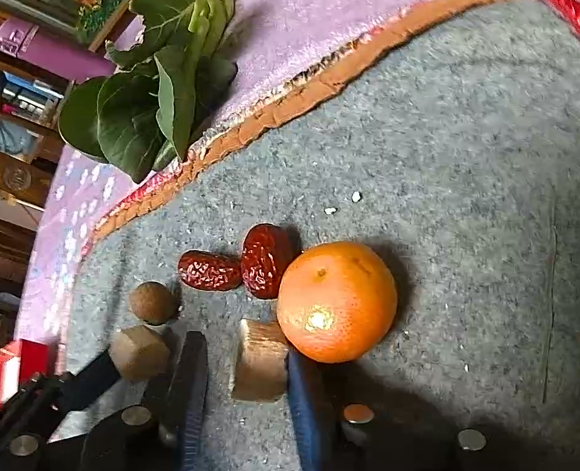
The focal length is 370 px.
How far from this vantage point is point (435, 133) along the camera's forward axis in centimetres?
11.3

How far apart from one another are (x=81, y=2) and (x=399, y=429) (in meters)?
1.631

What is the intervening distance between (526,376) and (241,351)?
83mm

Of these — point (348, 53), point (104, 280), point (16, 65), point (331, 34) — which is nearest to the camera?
point (348, 53)

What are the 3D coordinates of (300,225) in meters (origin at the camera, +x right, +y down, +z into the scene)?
(0.004, -0.004, 0.143)

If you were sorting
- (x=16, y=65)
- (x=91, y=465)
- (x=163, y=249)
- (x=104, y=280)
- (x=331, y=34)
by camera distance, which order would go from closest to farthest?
(x=91, y=465), (x=331, y=34), (x=163, y=249), (x=104, y=280), (x=16, y=65)

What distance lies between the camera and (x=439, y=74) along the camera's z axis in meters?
0.114

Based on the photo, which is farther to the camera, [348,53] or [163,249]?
[163,249]

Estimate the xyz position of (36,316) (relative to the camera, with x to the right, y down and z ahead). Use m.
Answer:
(-0.338, 0.109, 0.412)

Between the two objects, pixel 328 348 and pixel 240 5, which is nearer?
pixel 328 348

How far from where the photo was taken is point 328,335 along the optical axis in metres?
0.094

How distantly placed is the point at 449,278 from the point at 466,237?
13 mm

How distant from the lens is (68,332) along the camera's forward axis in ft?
0.907

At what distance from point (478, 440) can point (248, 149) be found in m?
0.151

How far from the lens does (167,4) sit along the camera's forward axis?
0.181 m

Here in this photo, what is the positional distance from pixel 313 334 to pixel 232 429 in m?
0.066

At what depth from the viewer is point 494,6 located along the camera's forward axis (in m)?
0.093

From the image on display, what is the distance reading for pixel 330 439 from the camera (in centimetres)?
7.4

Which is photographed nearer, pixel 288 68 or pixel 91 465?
pixel 91 465

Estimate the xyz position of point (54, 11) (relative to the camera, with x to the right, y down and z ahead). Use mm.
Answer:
(-920, -947, 1102)

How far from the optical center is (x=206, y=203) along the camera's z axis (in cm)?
18.3

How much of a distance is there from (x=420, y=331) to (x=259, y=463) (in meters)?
0.075

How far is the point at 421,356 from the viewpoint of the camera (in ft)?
0.316
